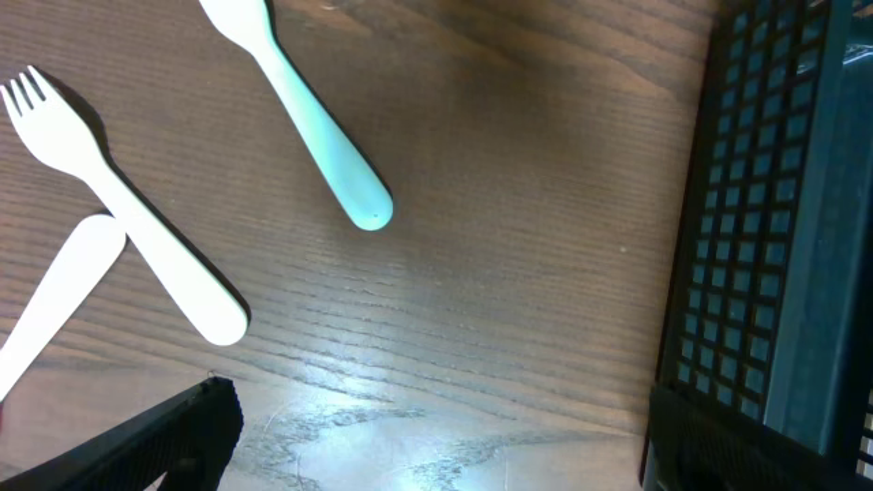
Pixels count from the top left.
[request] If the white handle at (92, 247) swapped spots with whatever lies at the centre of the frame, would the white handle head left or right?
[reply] Right
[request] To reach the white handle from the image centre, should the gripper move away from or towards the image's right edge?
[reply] Away from
